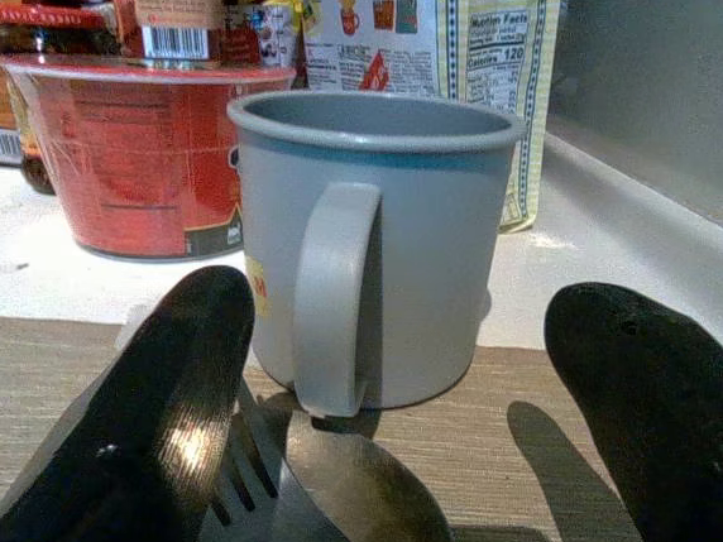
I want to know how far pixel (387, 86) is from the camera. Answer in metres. Approx. 0.260 metres.
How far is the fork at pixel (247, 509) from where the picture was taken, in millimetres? Approx. 107 millimetres.
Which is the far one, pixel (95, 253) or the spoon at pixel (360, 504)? Pixel (95, 253).
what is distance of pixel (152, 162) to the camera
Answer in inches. Approx. 8.3 inches.
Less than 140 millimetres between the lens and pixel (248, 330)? Yes.
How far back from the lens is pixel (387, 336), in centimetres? Approx. 13.0 centimetres.
